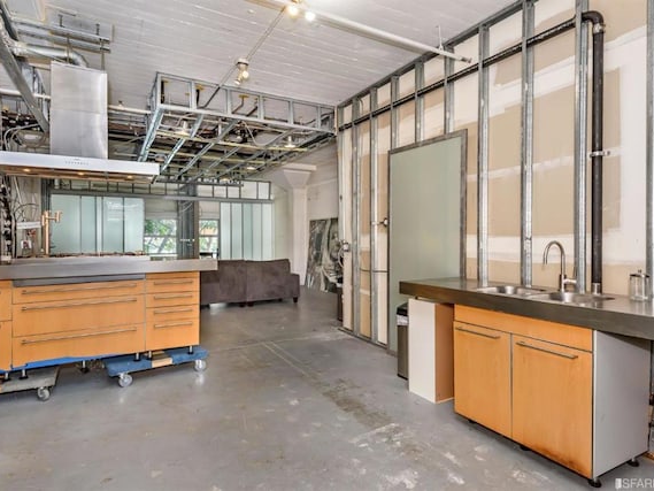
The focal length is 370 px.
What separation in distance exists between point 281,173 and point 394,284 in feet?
20.0

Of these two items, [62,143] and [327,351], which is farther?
[327,351]

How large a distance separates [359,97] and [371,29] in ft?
6.46

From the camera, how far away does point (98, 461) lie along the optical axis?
2101 millimetres

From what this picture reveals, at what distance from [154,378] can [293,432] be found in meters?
1.65

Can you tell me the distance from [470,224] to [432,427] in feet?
5.58

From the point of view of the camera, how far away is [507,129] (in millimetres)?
3016

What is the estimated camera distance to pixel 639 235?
229cm

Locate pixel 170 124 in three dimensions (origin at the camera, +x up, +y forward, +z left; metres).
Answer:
(1.86, 5.59, 2.41)

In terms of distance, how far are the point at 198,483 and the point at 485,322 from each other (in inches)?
75.9

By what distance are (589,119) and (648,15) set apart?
1.94 feet

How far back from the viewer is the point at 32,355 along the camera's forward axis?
9.62 feet

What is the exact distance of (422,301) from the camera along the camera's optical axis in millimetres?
3038

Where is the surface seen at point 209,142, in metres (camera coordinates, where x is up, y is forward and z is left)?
(1.61, 5.68, 1.83)

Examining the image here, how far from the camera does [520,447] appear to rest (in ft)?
7.54

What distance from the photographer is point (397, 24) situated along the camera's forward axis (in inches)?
126

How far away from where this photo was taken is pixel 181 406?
282 centimetres

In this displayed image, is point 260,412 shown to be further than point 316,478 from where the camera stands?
Yes

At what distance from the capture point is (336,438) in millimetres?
2392

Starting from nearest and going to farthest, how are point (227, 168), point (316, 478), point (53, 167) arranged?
point (316, 478), point (53, 167), point (227, 168)

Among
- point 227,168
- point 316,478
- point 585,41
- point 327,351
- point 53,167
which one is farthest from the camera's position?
point 227,168

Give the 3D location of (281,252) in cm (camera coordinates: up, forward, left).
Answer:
(-20, 1113, 140)

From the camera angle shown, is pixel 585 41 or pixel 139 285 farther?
pixel 139 285
